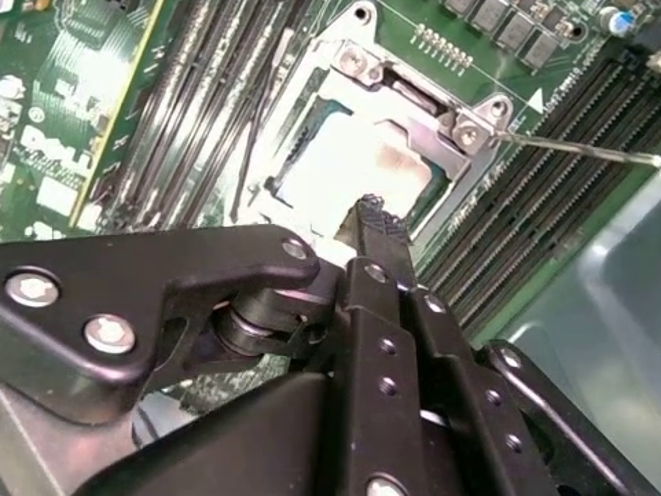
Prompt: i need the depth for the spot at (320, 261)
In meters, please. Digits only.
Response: 0.124

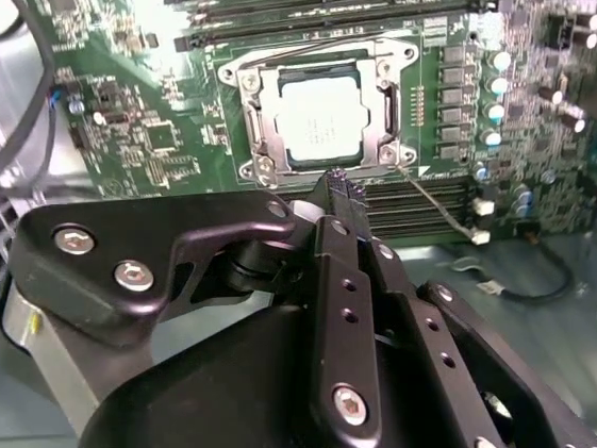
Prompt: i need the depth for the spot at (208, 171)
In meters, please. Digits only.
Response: 0.252

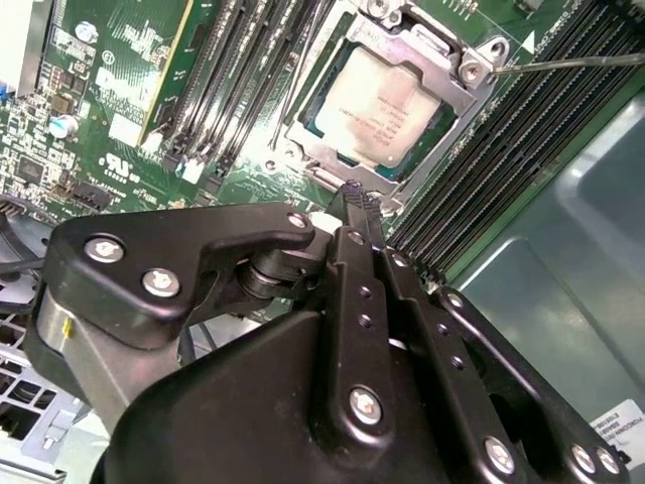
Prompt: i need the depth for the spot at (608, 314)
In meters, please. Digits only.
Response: 0.139

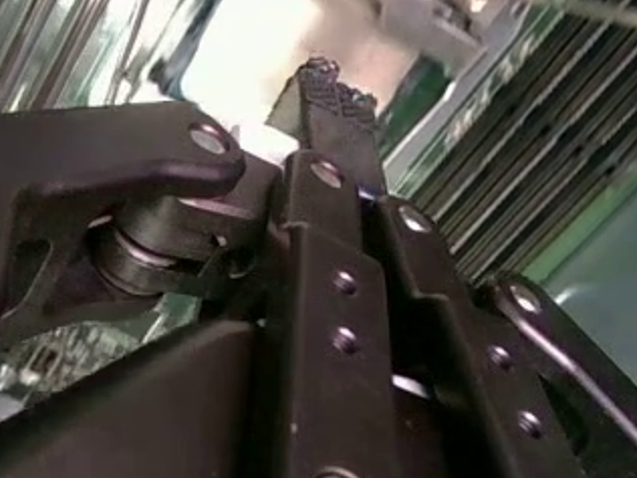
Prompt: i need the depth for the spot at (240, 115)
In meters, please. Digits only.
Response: 0.182

